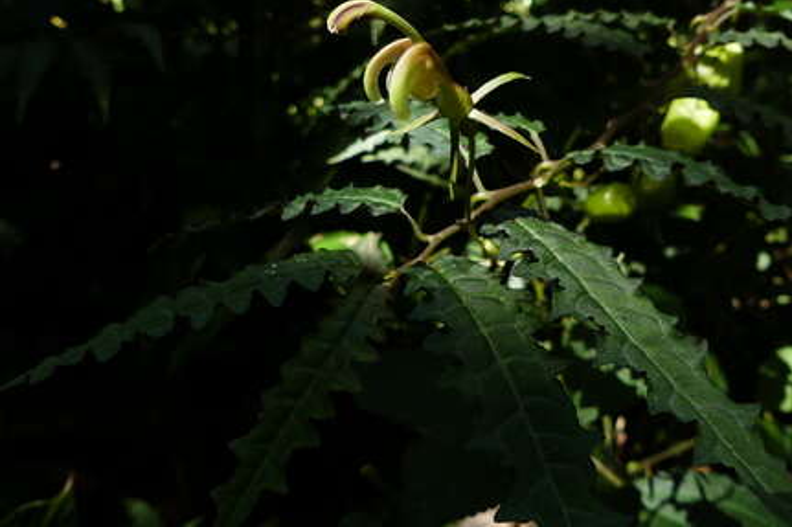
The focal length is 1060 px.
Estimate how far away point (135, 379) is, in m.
0.39
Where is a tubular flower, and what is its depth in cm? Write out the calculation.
Position in the image: (418, 74)
Endpoints: (331, 11), (537, 153)
Apparent size = √((537 − 331)² + (153 − 11)²) = 250 px
Actual size ≈ 5.8 cm
Distance from the camera = focal length × actual size ÷ apparent size = 1060 × 5.8 ÷ 250 = 24.6 cm
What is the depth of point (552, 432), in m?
0.22
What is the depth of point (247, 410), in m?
0.40
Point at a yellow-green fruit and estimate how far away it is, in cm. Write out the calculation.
Position in the image: (688, 125)
Endpoints: (666, 147), (708, 105)
Apparent size = √((708 − 666)² + (147 − 105)²) = 59 px
Actual size ≈ 1.9 cm
Distance from the camera = focal length × actual size ÷ apparent size = 1060 × 1.9 ÷ 59 = 34.1 cm
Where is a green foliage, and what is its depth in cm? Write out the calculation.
Position in the image: (348, 201)
Endpoints: (285, 206), (405, 197)
Apparent size = √((405 − 285)² + (206 − 197)²) = 120 px
Actual size ≈ 3.4 cm
Distance from the camera = focal length × actual size ÷ apparent size = 1060 × 3.4 ÷ 120 = 30.0 cm
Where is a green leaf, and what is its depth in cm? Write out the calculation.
Position in the image: (644, 347)
Endpoints: (519, 219), (787, 491)
Apparent size = √((787 − 519)² + (491 − 219)²) = 382 px
Actual size ≈ 8.7 cm
Distance from the camera = focal length × actual size ÷ apparent size = 1060 × 8.7 ÷ 382 = 24.1 cm
